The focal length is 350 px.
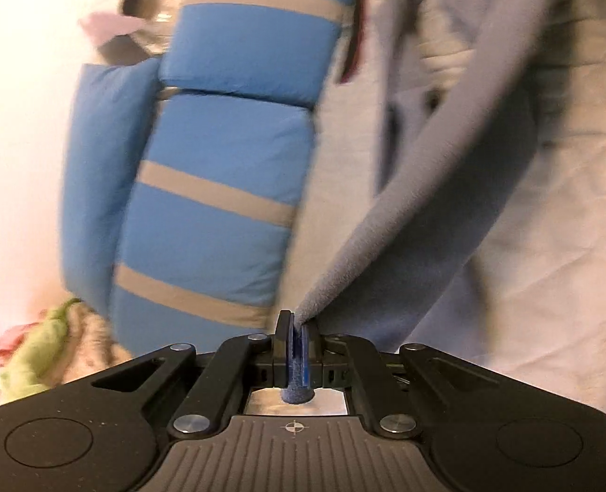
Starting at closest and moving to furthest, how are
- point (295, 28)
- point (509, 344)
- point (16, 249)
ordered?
point (509, 344)
point (295, 28)
point (16, 249)

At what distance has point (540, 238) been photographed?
17.7 centimetres

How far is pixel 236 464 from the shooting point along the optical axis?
5.0 cm

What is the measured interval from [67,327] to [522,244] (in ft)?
3.250

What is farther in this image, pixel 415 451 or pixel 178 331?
pixel 178 331

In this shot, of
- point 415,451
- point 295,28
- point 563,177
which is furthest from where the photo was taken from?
point 295,28

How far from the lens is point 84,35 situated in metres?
0.706

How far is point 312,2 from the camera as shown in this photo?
52.4 cm

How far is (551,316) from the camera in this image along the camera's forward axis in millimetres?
165

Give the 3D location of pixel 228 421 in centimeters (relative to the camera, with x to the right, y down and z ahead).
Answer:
(-1.5, 3.5, 6.2)

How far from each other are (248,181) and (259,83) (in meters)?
0.185

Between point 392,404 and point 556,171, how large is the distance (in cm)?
18.3

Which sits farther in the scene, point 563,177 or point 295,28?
point 295,28

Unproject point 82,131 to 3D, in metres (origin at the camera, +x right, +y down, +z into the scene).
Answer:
(-0.516, -0.268, 0.665)

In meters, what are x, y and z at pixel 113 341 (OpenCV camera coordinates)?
(-0.445, 0.228, 0.713)

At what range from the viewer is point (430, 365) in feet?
0.275

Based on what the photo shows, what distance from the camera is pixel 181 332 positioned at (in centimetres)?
63.2

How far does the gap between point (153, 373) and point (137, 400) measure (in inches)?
0.59

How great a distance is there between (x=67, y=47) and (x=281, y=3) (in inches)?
26.45

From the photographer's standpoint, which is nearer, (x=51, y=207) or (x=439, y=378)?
(x=439, y=378)

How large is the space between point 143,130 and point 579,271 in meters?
0.774

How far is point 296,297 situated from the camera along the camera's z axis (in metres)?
0.588

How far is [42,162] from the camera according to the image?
2.608 feet
